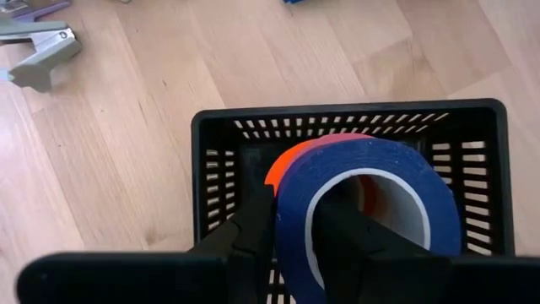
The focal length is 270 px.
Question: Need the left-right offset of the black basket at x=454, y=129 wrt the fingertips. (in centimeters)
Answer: Right by 9.5 cm

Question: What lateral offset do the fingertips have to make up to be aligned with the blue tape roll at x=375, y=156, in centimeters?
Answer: Right by 2.3 cm

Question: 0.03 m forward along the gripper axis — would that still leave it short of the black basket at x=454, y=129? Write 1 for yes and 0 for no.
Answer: 1

